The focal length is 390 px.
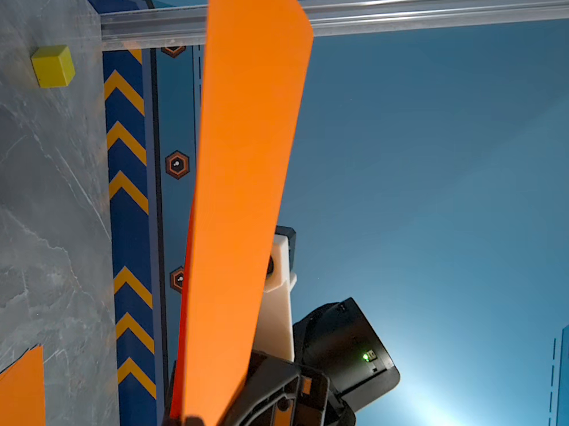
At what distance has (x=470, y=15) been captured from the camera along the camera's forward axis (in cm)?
70.0

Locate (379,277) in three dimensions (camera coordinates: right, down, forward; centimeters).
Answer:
(15.3, 10.6, 73.0)

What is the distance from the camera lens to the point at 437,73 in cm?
71.4

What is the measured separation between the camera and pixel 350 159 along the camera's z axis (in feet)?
2.317

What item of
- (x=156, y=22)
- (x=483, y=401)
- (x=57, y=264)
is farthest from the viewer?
(x=483, y=401)

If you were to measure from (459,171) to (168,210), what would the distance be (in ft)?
1.612

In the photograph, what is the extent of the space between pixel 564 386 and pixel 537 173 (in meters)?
0.345

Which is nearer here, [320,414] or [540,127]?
[320,414]

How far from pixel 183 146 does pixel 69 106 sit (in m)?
0.255

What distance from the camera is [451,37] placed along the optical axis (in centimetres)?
71.3

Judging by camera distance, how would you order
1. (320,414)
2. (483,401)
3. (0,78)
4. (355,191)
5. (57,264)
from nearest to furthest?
(320,414) → (0,78) → (57,264) → (355,191) → (483,401)

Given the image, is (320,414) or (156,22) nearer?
(320,414)

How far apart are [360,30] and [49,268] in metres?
0.589

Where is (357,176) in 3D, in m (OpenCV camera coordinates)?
(0.112, -0.058, 0.710)

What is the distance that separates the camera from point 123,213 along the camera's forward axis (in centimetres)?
65.3

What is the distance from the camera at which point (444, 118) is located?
72.2 centimetres

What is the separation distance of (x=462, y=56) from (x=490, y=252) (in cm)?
30.5

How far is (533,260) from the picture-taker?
30.05 inches

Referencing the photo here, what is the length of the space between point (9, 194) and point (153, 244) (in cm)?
38.8

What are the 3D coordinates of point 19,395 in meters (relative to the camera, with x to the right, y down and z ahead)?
(-0.233, 0.154, 0.293)

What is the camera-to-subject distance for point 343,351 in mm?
320

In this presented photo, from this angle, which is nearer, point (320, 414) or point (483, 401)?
point (320, 414)

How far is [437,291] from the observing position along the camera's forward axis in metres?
0.746
